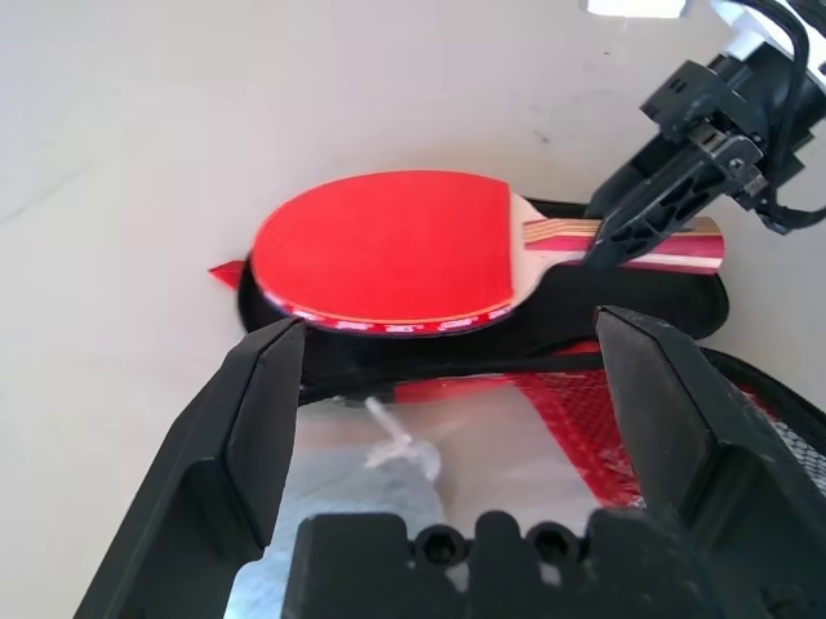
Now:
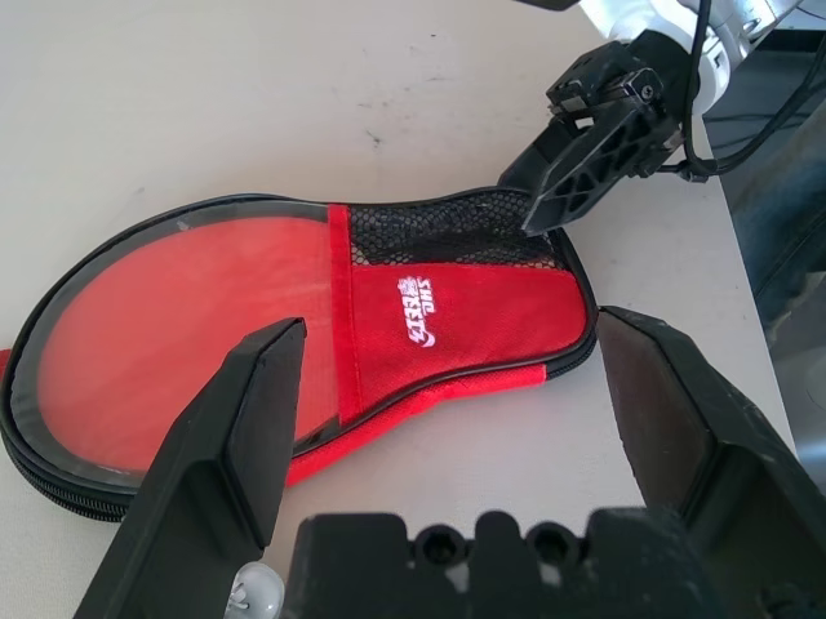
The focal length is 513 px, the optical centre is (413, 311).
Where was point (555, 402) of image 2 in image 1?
hidden
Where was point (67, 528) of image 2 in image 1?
hidden
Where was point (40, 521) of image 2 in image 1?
hidden
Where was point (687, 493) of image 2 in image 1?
on the gripper
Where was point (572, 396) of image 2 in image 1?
hidden
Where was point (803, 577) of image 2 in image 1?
on the gripper
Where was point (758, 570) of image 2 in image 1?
on the gripper
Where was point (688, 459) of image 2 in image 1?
on the gripper
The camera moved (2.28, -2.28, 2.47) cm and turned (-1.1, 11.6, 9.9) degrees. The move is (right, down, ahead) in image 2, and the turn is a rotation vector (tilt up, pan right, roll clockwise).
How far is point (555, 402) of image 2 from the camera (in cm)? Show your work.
Same point in image 1: hidden, so can't triangulate
Depth ≈ 24.1 cm
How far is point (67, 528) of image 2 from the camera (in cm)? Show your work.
Same point in image 1: hidden, so can't triangulate
Depth ≈ 20.7 cm
